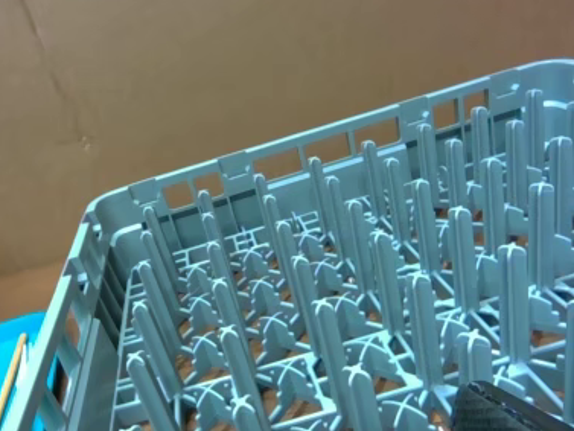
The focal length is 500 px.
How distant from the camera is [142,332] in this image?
0.323 metres

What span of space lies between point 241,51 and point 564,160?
333mm

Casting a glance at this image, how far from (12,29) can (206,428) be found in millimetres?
456

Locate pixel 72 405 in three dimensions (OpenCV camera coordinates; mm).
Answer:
(-130, 115, 281)

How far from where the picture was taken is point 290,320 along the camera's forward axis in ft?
1.279

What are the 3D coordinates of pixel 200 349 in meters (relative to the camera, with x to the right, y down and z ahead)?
(-0.064, 0.098, 0.353)

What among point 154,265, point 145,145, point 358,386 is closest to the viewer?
point 358,386

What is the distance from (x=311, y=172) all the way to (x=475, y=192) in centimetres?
14.8

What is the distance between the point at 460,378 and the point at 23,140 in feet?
1.693

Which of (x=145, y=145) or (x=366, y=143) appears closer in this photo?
(x=366, y=143)

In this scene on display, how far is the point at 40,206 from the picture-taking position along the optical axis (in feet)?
1.911

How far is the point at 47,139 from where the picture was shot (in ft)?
1.812

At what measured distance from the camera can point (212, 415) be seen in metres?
0.320

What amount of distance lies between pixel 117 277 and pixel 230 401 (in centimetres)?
18.1

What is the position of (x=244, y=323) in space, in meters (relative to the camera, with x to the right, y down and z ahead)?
(-0.036, 0.089, 0.405)

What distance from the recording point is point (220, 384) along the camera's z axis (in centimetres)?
32.9

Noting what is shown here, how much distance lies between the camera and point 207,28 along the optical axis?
53.8cm

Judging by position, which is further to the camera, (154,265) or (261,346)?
(154,265)

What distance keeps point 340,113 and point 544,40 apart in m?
0.246

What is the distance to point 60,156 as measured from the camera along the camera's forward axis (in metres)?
0.563

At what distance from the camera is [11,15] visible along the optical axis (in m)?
0.493

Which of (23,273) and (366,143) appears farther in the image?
(23,273)

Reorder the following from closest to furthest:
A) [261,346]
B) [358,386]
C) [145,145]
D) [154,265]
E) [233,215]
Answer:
[358,386]
[261,346]
[154,265]
[233,215]
[145,145]
